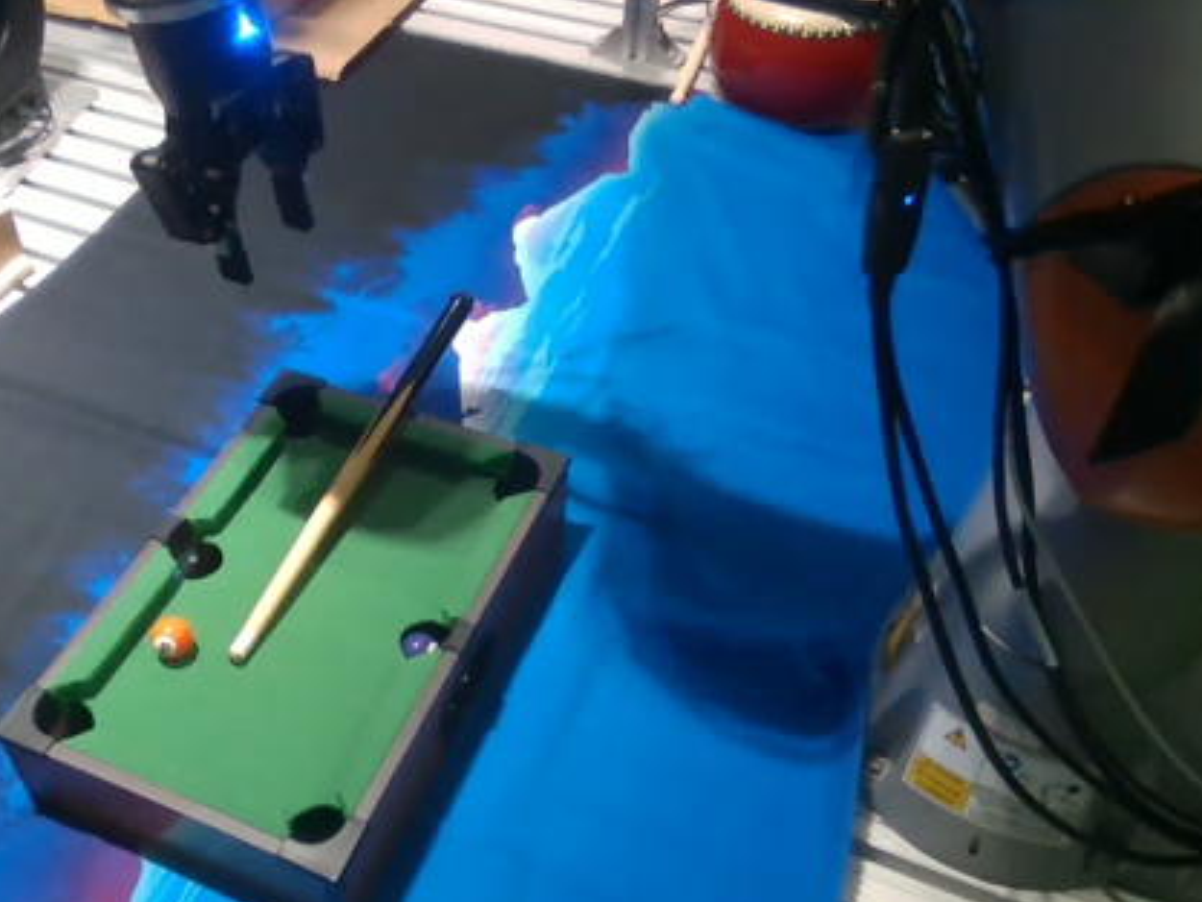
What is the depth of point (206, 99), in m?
0.724
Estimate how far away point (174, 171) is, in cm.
73.3
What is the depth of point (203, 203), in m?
0.786
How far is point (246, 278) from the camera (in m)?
0.810
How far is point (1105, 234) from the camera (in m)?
0.476
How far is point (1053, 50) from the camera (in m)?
0.468
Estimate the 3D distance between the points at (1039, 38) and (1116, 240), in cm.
7.7
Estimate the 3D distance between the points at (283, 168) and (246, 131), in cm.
5.4
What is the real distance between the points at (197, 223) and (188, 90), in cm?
7.4
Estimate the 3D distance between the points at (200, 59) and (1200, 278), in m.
0.490
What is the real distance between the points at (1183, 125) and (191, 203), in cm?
49.7
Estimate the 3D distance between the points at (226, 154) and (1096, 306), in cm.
47.0
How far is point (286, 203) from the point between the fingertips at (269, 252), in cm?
3.4
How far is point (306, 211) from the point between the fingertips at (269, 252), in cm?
3.5
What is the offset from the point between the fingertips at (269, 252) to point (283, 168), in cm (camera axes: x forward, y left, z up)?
-1.4, -1.1, 4.9
